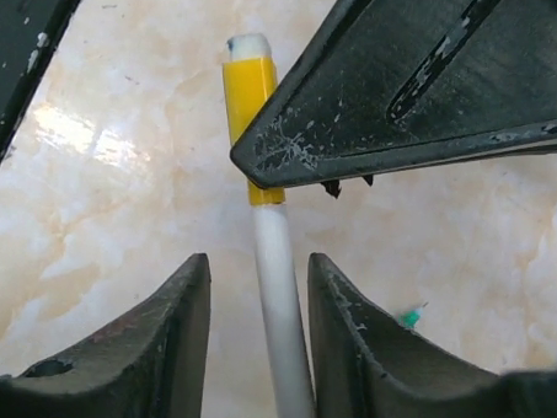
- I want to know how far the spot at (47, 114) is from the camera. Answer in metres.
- 0.216 metres
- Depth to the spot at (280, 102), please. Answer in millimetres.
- 117 millimetres
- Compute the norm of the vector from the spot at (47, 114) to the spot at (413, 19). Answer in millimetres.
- 162 millimetres
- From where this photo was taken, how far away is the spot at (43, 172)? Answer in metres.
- 0.214 metres
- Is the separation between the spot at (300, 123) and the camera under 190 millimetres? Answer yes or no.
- Yes
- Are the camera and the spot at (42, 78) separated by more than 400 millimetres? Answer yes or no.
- No
